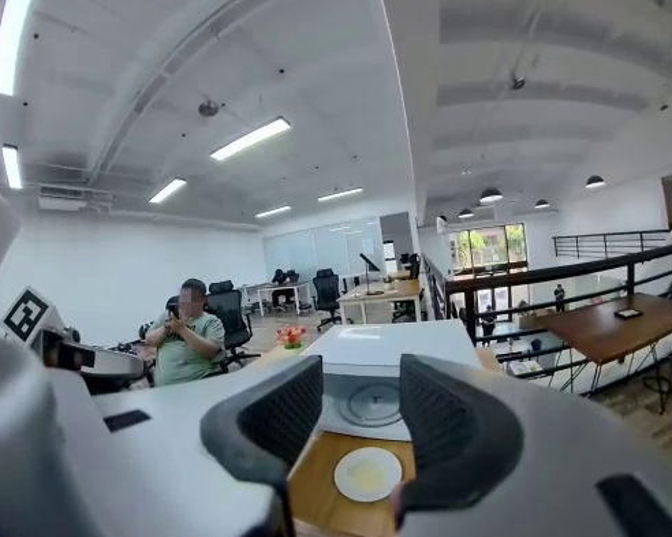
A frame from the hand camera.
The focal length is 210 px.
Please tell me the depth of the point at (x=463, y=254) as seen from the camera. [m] 5.12 m
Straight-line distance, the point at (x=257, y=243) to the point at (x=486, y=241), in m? 6.76 m
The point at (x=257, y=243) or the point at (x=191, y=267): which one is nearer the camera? the point at (x=191, y=267)
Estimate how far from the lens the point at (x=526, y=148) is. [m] 2.90 m
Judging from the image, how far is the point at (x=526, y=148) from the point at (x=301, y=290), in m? 6.45 m
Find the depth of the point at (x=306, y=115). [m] 2.79 m
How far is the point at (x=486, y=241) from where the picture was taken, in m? 4.84 m
